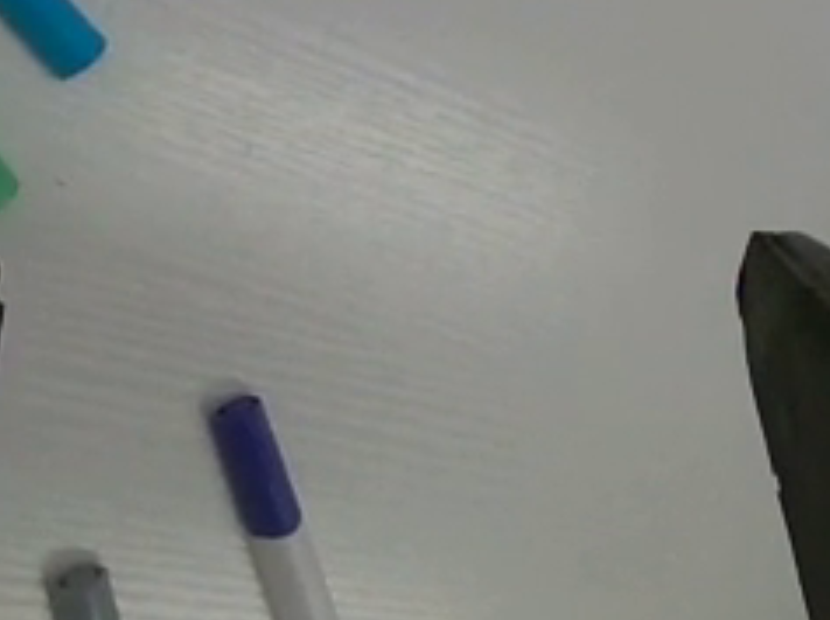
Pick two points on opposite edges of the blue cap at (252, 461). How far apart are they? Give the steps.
Physical span ≈ 3.3 cm
Edge pixels: (231, 398), (277, 537)
Span in pixels = √((277 − 231)² + (537 − 398)²) = 146 px
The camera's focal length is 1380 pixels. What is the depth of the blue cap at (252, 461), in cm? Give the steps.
Depth = focal length × physical span ÷ span in pixels = 1380 × 3.3 ÷ 146 = 31.2 cm
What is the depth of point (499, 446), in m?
0.341
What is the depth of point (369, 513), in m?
0.323
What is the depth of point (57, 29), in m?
0.276
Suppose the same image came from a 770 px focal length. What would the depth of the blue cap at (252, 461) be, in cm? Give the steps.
Depth = focal length × physical span ÷ span in pixels = 770 × 3.3 ÷ 146 = 17.4 cm
